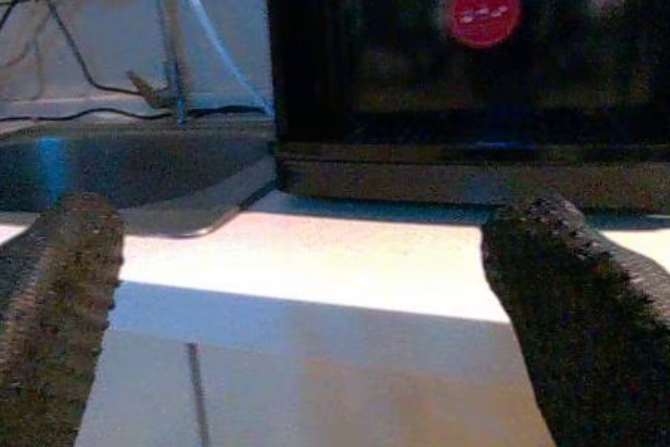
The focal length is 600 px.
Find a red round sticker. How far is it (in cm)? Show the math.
Pixel: (486, 9)
Edge pixels: (444, 11), (521, 11)
Span in the image = 521 - 444 = 77 px
Real span ~ 5.0 cm
Depth = focal length * real span / span in the image = 600 * 5.0 / 77 = 39.0 cm
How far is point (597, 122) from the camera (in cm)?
39.6
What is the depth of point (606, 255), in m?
0.08
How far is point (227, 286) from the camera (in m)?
0.33
